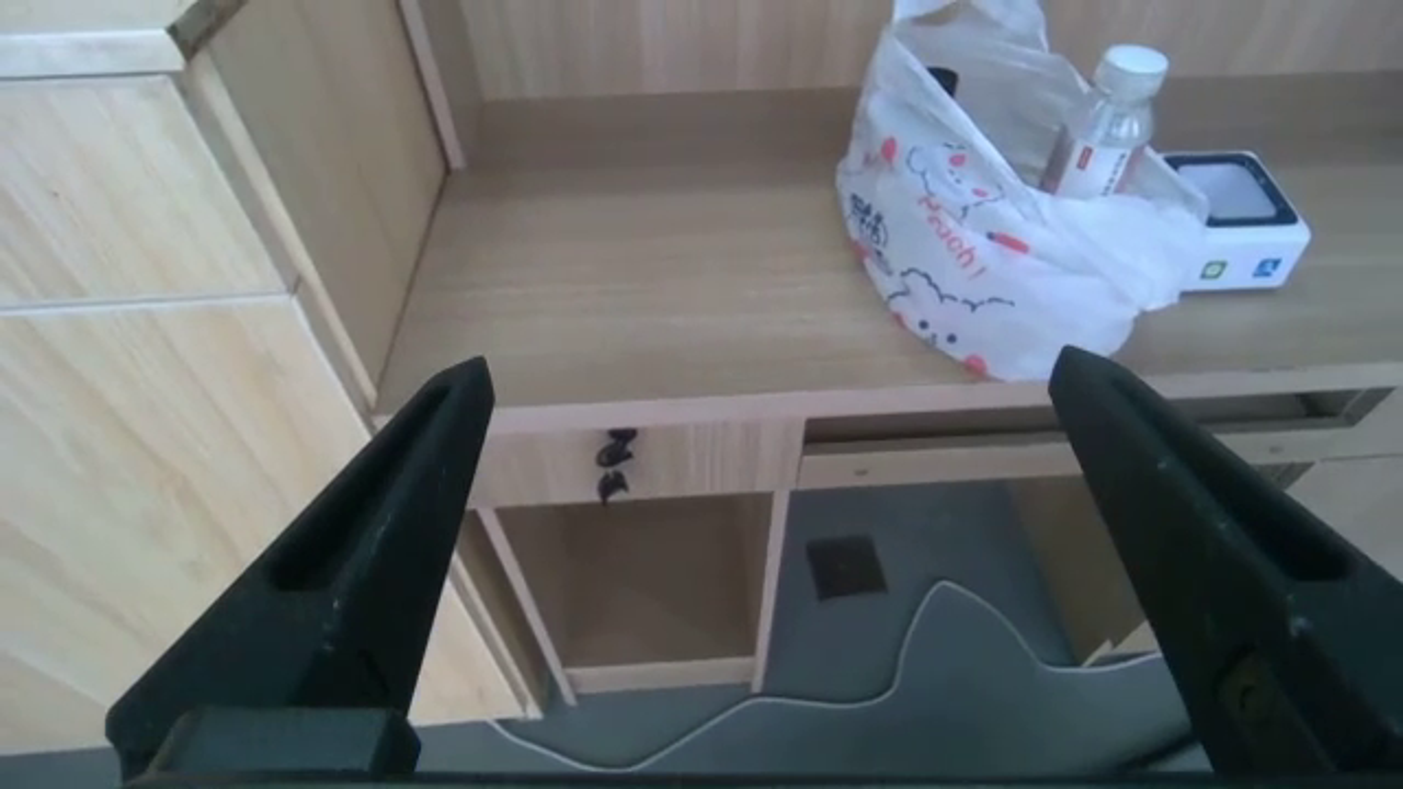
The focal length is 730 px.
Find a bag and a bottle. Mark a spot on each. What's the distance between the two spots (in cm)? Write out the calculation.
Bag: pixel (1020, 272), depth: about 47.7 cm
Bottle: pixel (1108, 128), depth: about 47.0 cm
Difference across the image: about 10.8 cm
Depth difference = 47.7 - 47.0 = 0.7 cm
Distance = sqrt(difference across the image^2 + depth difference^2) = sqrt(10.8^2 + 0.7^2) = 10.8 cm
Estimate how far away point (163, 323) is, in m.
0.412
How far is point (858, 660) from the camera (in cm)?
103.1
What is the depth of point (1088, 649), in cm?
99.9
